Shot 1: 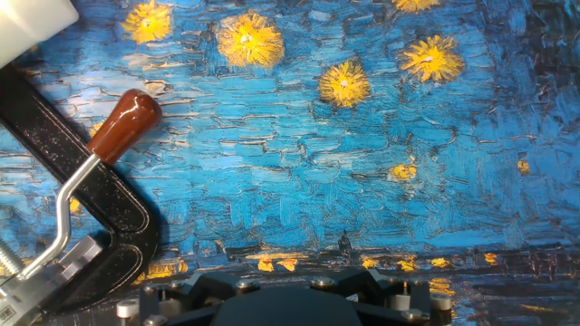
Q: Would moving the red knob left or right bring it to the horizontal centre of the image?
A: right
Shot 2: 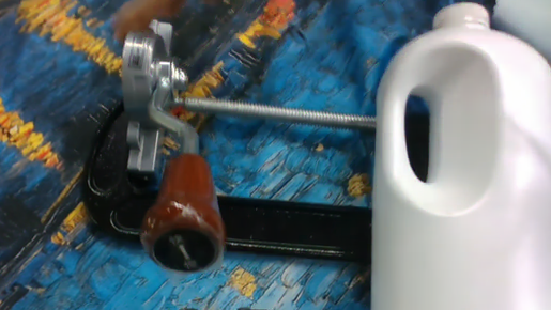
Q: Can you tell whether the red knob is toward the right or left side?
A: left
